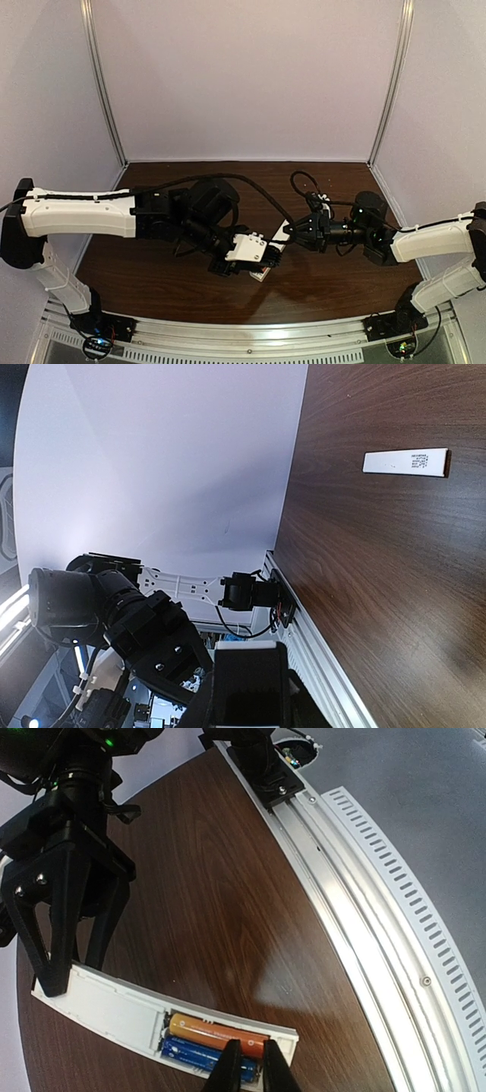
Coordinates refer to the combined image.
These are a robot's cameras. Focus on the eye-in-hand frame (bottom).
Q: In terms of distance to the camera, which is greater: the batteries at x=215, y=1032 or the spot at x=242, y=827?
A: The spot at x=242, y=827.
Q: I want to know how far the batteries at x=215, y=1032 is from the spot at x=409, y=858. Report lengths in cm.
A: 29.3 cm.
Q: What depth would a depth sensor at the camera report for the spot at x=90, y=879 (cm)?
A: 14.5 cm.
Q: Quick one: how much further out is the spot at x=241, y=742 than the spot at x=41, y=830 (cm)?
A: 20.4 cm.
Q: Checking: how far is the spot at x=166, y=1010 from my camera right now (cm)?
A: 10.4 cm.
